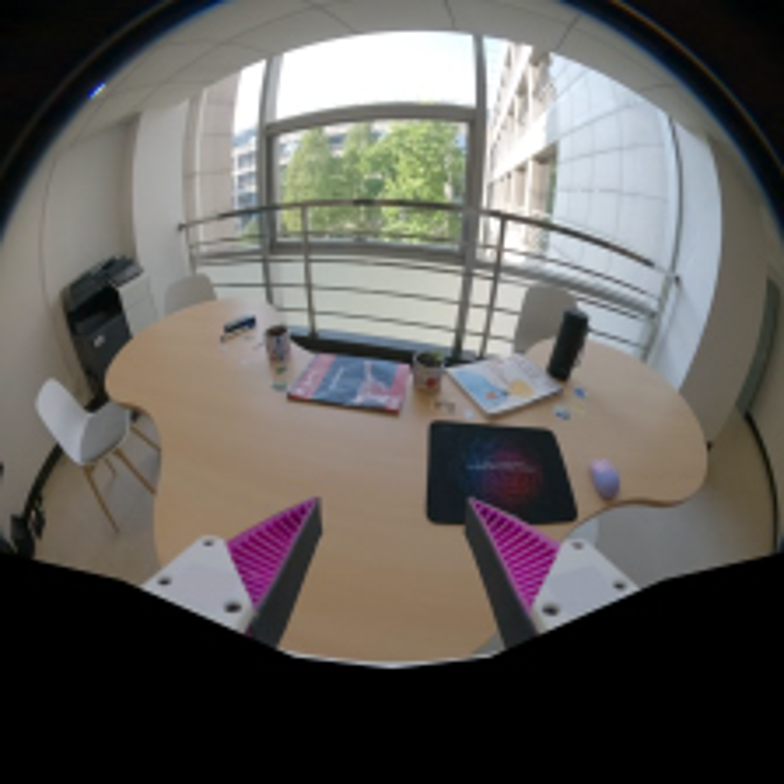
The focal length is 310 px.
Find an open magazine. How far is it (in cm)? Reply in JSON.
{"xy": [344, 383], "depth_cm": 77.6}
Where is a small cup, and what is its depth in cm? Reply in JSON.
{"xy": [428, 369], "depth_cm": 70.5}
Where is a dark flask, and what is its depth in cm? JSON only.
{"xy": [568, 341], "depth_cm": 75.5}
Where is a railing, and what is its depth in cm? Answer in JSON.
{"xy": [386, 239], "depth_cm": 186.8}
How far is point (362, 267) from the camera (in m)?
1.993
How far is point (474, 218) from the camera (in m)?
1.631
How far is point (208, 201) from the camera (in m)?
1.899
